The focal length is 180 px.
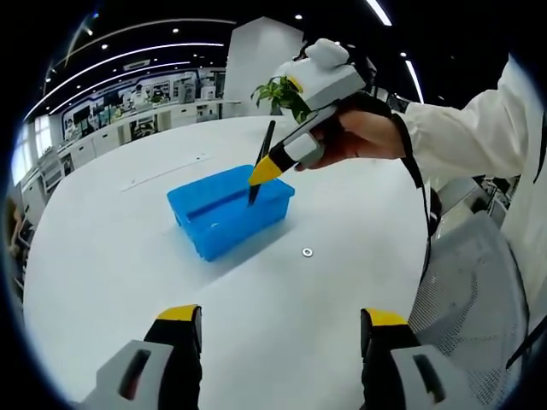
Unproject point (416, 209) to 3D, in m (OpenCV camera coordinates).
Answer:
(0.382, -0.026, 0.410)

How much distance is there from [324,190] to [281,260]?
0.718 ft

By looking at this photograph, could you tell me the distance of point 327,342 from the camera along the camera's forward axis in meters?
0.161

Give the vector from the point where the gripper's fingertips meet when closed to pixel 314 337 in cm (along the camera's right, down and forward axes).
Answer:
(3.1, 7.1, 4.9)

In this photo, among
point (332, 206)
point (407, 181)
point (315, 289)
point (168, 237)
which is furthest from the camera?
point (407, 181)

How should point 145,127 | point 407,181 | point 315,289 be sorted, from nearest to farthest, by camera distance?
point 315,289 → point 407,181 → point 145,127

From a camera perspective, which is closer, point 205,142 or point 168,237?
point 168,237

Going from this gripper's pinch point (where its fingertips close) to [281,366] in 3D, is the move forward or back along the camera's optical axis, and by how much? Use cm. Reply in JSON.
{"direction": "forward", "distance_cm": 2.2}

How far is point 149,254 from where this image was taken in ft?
0.690

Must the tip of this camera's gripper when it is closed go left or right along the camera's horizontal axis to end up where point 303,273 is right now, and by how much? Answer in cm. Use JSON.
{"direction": "right", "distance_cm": 2.5}

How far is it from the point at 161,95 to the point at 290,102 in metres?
5.426

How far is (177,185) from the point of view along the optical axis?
0.345 meters

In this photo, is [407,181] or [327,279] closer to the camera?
[327,279]

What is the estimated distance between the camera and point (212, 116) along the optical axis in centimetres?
284.5

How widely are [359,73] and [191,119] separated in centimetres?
243.6

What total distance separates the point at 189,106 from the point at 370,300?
8.303 feet

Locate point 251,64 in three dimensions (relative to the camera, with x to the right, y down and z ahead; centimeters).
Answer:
(-42.4, -216.6, 182.0)

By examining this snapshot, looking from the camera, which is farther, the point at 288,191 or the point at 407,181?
the point at 407,181

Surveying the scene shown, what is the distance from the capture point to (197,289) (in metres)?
0.189

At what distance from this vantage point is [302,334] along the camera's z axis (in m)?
0.167

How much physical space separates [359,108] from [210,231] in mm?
220

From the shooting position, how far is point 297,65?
5.61 inches

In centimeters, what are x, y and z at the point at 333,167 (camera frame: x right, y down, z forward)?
(15.5, -15.3, 51.1)

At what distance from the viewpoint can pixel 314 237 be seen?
284 millimetres

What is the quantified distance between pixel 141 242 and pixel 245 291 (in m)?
0.188

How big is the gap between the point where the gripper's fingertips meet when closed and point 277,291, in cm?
9.4

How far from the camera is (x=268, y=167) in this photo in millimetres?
199
